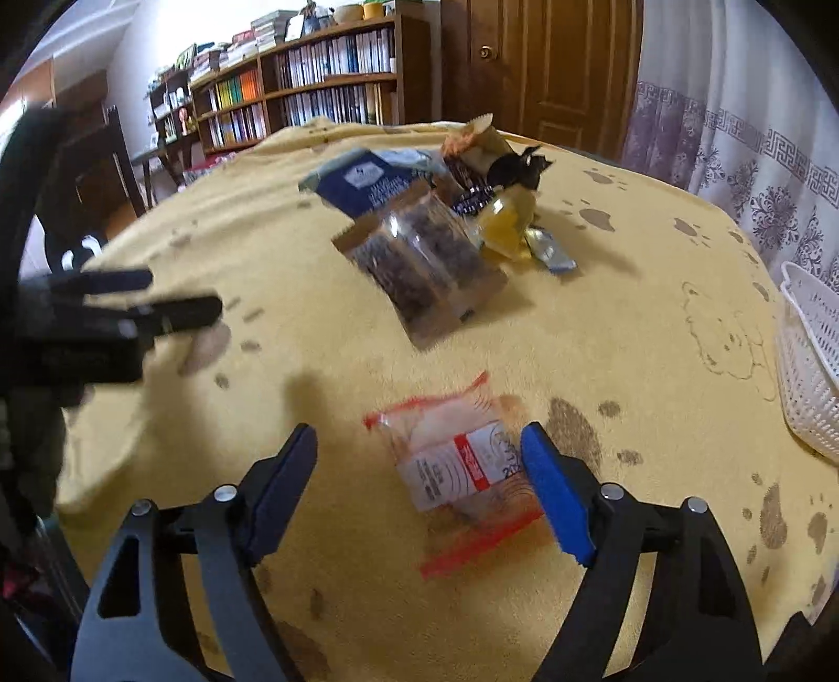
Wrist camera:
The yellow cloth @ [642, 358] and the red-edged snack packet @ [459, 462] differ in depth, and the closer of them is the red-edged snack packet.
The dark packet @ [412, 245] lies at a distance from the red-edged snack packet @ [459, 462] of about 11.1 cm.
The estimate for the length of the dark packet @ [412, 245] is 7.9 cm.
